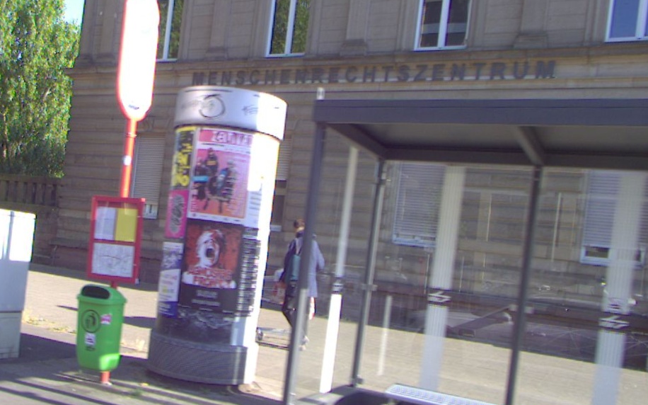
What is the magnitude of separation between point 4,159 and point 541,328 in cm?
3240

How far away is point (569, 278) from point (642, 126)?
378 inches

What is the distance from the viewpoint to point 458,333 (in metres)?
14.0

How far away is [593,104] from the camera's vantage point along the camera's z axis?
4.45 metres

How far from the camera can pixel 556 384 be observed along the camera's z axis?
388 inches

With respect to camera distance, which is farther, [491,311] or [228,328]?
[491,311]

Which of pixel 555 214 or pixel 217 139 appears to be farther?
pixel 555 214

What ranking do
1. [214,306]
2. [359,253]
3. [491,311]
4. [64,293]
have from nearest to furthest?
1. [214,306]
2. [64,293]
3. [491,311]
4. [359,253]

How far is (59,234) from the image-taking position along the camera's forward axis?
59.5ft

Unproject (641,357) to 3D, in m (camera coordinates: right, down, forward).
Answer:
(5.28, 2.56, 12.87)

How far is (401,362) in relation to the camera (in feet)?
32.8

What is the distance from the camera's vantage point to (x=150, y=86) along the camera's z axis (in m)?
6.49

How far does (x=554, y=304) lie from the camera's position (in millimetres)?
13499

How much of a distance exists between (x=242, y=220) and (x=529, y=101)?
298cm

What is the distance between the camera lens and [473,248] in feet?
46.3

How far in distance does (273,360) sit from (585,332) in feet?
22.2

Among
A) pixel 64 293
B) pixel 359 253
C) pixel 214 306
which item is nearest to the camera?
pixel 214 306

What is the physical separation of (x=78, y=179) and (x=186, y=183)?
12476 millimetres

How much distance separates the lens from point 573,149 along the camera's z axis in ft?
19.3

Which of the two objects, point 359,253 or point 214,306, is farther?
point 359,253

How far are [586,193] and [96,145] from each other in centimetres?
1150

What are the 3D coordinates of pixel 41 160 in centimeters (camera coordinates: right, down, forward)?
(-1515, -226, 3579)

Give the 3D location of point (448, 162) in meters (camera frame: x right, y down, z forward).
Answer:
(1.03, -0.32, 6.31)
